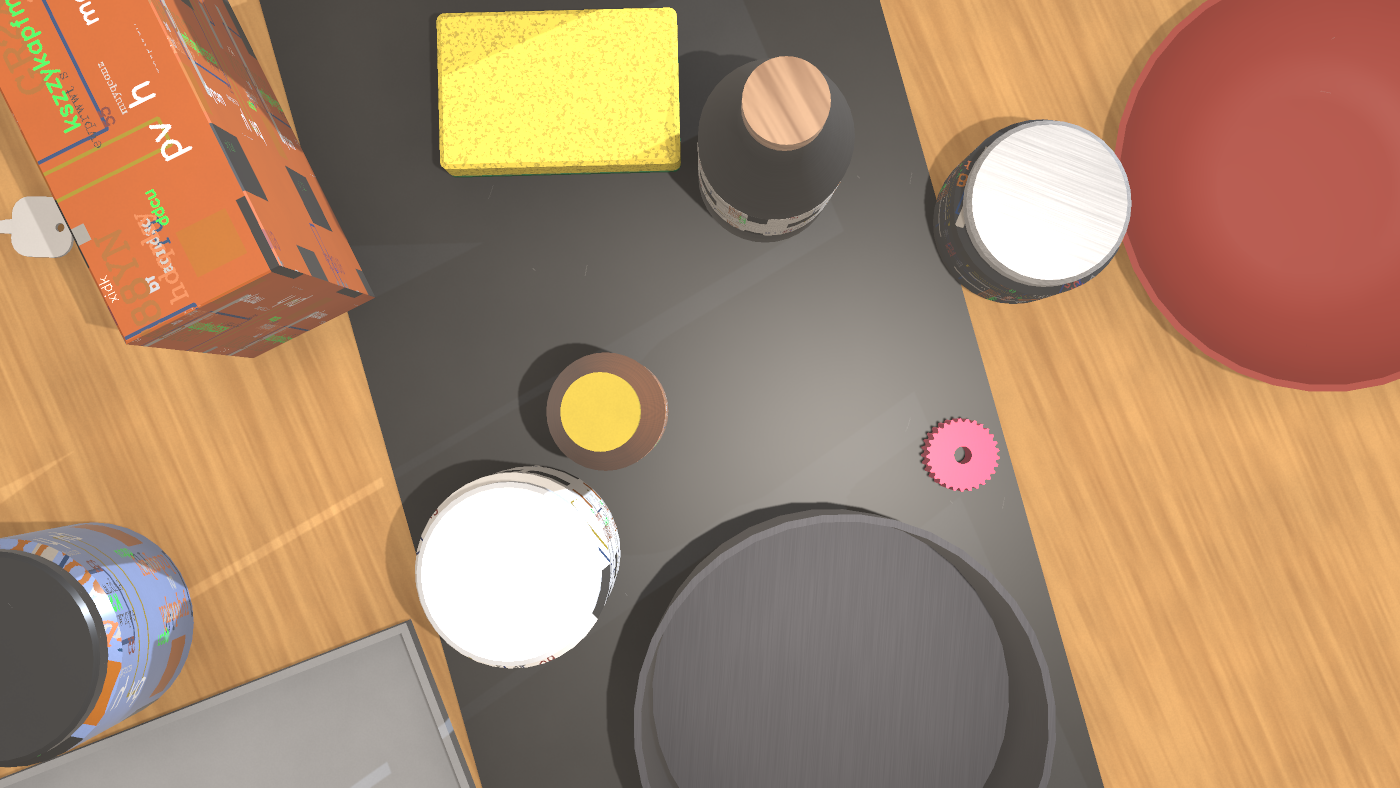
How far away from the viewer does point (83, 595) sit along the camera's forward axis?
808 millimetres

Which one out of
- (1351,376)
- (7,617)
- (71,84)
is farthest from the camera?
(1351,376)

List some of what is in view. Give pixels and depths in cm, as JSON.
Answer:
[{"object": "jar", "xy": [517, 566], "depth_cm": 81.2}]

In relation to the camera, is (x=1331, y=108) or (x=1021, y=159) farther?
(x=1331, y=108)

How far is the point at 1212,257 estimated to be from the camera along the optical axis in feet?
3.080

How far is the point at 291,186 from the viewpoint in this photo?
2.788 feet

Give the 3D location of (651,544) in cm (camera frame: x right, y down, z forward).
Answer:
(-2.2, 6.7, 94.0)

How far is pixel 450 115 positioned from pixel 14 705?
30.2cm

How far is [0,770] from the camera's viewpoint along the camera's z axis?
3.093 feet

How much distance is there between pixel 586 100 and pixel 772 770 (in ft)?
1.005

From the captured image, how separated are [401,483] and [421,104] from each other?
0.170 meters

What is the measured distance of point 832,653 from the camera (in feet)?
3.071

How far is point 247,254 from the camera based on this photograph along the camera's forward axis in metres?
0.731

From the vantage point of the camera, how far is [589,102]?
2.970 ft

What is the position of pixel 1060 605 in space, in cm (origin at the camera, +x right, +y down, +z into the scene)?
(16.2, 9.5, 94.3)

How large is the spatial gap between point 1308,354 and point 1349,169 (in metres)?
0.088

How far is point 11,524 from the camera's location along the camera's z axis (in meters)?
0.943

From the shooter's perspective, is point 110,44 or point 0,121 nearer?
point 110,44
